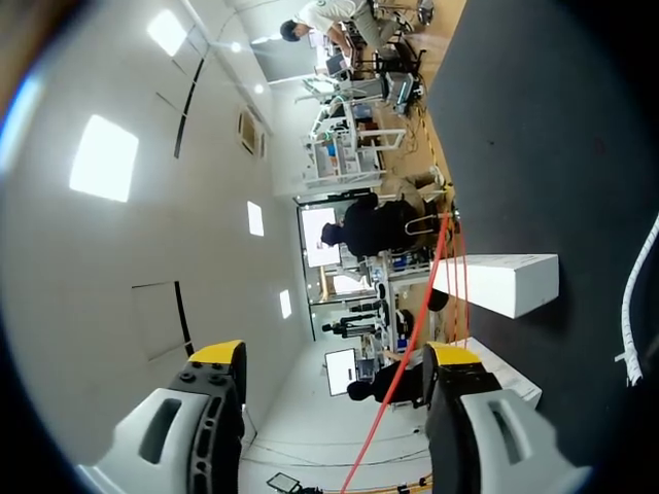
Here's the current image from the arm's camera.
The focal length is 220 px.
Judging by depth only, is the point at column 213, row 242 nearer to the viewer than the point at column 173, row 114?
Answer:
no
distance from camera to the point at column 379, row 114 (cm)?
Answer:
364 centimeters
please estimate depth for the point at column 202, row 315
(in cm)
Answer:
196 centimeters
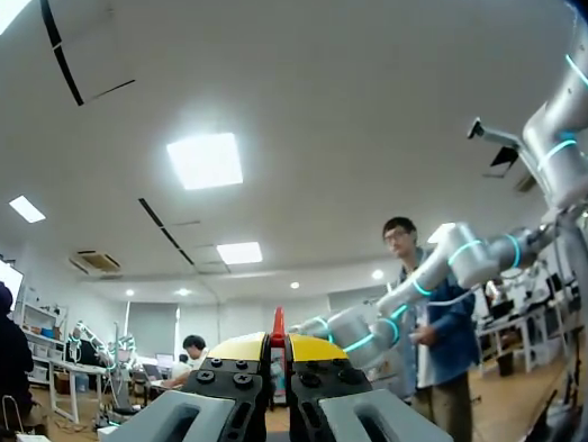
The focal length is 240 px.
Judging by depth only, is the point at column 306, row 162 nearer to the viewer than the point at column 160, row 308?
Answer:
yes
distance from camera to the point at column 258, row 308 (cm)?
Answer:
506 centimeters
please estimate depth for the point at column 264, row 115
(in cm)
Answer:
170 centimeters
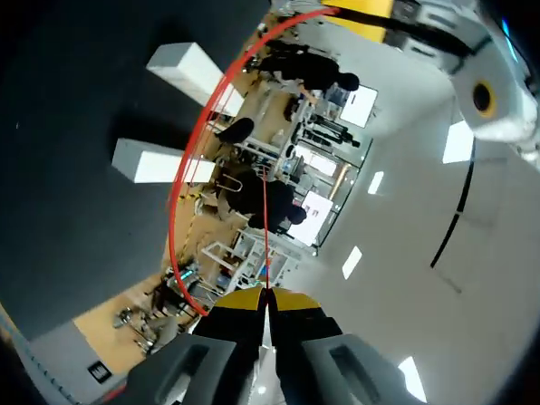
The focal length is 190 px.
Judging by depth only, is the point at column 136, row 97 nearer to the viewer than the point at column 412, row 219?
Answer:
yes
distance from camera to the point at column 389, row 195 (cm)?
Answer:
329 centimeters
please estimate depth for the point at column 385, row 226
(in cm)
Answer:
288 centimeters
